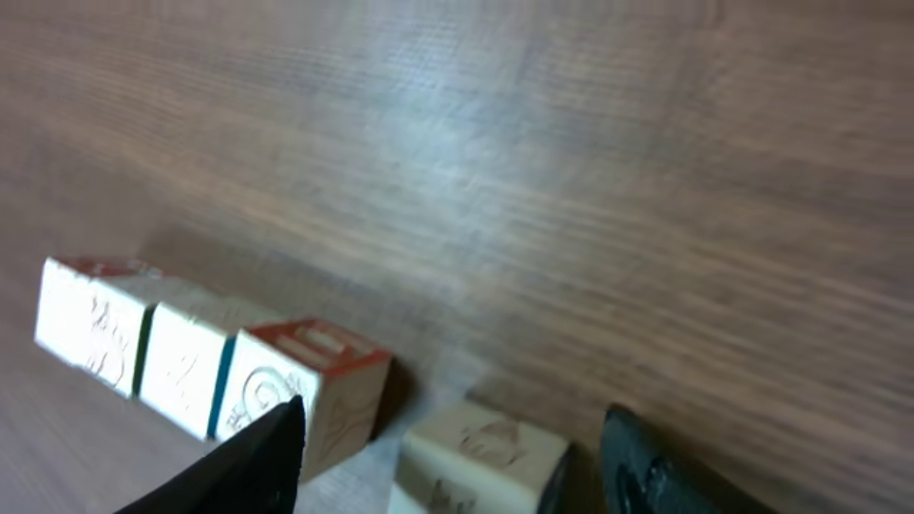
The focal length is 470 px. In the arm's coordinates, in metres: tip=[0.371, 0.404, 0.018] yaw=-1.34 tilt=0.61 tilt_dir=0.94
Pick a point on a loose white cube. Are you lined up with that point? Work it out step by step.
Loose white cube: at (479, 456)
Where the gripper would land if lowered straight down: (467, 414)
Offset right in the image ≈ 0.006 m
Offset up in the image ≈ -0.006 m
Image right, in the arm's axes = (cos(yaw), sin(yaw)) = (cos(-1.34), sin(-1.34)) = (0.229, -0.973)
Image up, in the arm's axes = (-sin(yaw), cos(yaw)) = (0.973, 0.229)
Move = offset right · image right + offset up · image up = 0.006 · (0.229, -0.973) + (-0.006) · (0.973, 0.229) = (-0.004, -0.007) m
New position = tip + move = (0.371, 0.404) + (-0.004, -0.007) = (0.367, 0.397) m
Length of the move = √((-0.004)² + (-0.007)²) = 0.008 m
Lined up (within 0.02 m)? 0.008 < 0.02, so yes
